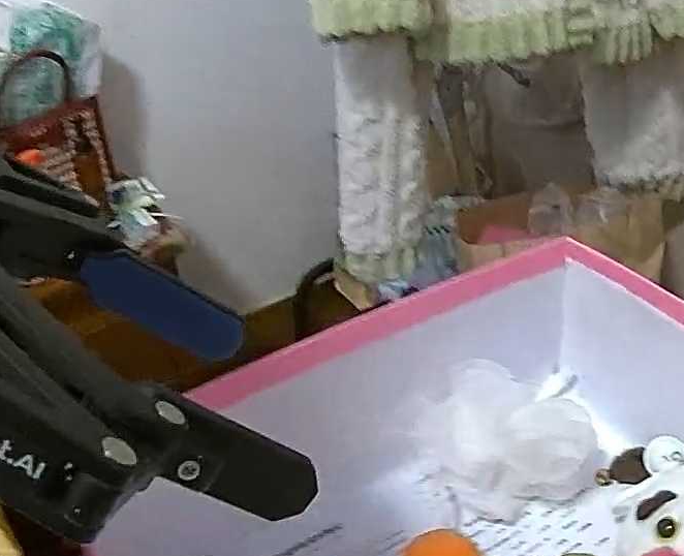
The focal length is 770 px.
### Relative to the point at (x=612, y=379), how far back does the point at (x=89, y=4) sit (millimeters)?
Around 833mm.

### Relative to the point at (x=473, y=34), how far back does the point at (x=118, y=144) sit (millimeters)?
Around 513mm.

### Relative to the point at (x=625, y=350), how far back does the point at (x=219, y=232) sit (millimeters)?
Around 1156mm.

### how far apart the point at (x=18, y=323) and the point at (x=118, y=144)
Report lengths in millimeters.
Around 1297mm.

### Along the viewing direction, how far away is the point at (x=18, y=323) (millimeters)?
Around 146mm.

### If you measured straight from the point at (x=219, y=232) to the point at (x=89, y=4) with a ruler, what would you get (millimeters)?
Around 535mm.

### How far off is the point at (x=625, y=350) from the point at (x=612, y=379) (millimeters)?
Around 24mm.

